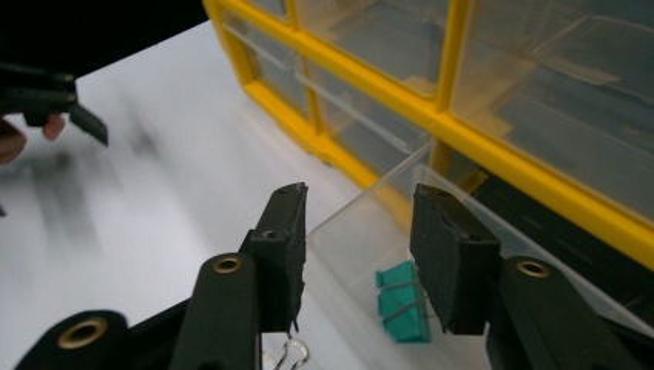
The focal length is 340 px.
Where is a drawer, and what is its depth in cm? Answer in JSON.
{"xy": [387, 33], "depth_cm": 16.0}
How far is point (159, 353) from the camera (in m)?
0.062
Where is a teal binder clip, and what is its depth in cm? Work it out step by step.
Pixel: (400, 298)
Opposite edges: (398, 265), (406, 341)
Size in the image = √((406 - 398)² + (341 - 265)²) = 76 px
True size ≈ 4.2 cm
Distance = focal length · true size / size in the image = 340 · 4.2 / 76 = 18.8 cm
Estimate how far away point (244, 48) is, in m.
0.336
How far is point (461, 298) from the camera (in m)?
0.075
